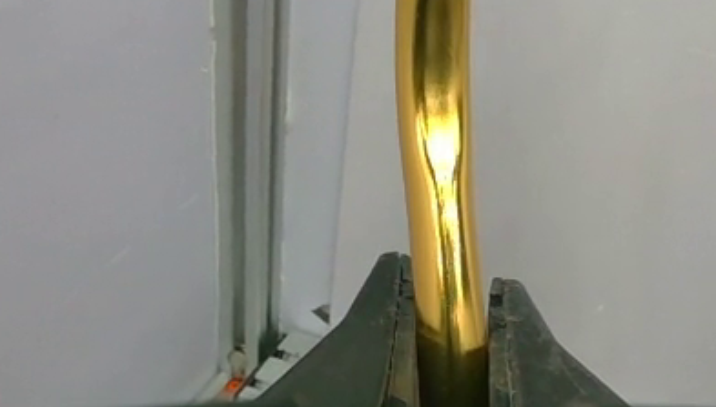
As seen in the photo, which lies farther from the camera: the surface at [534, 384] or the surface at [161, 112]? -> the surface at [161, 112]
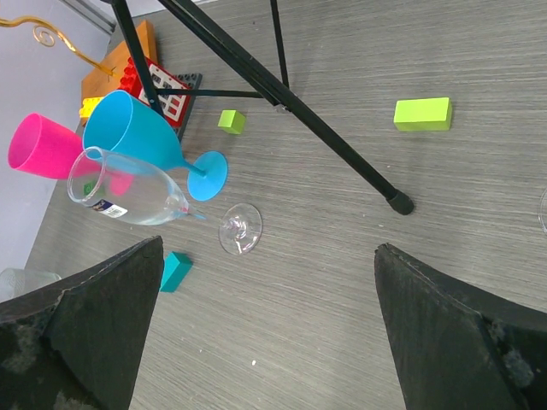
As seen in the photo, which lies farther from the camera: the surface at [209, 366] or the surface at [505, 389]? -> the surface at [209, 366]
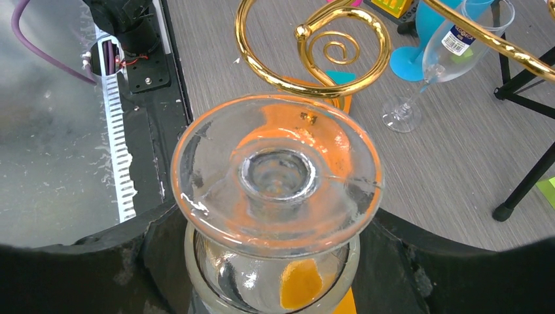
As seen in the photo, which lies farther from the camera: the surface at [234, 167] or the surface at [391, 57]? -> the surface at [391, 57]
